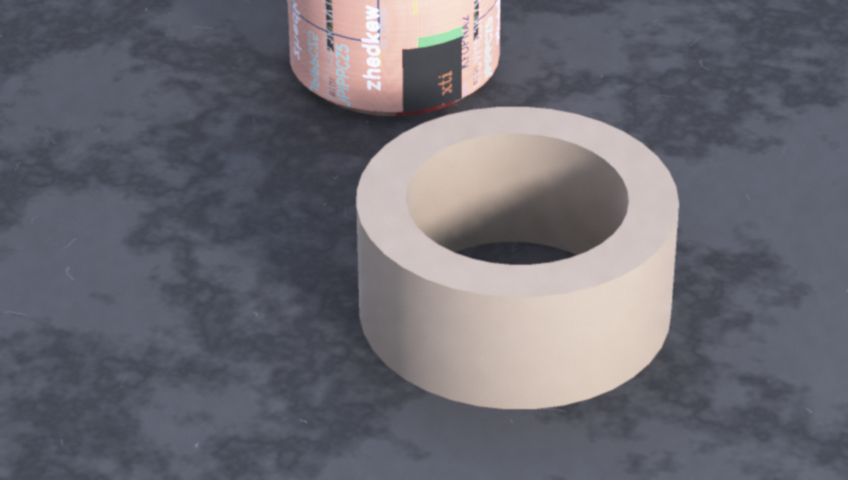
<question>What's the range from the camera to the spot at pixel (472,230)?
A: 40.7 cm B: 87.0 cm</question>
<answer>B</answer>
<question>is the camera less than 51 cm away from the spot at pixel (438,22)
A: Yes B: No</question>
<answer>B</answer>
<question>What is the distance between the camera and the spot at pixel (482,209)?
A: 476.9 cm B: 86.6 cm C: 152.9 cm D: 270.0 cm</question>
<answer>B</answer>
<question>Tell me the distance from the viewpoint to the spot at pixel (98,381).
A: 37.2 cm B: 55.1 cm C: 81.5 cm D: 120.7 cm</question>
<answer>C</answer>
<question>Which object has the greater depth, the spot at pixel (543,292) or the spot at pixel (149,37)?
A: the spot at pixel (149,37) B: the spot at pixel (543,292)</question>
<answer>A</answer>
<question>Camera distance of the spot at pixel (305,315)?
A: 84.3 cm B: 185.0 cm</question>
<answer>A</answer>
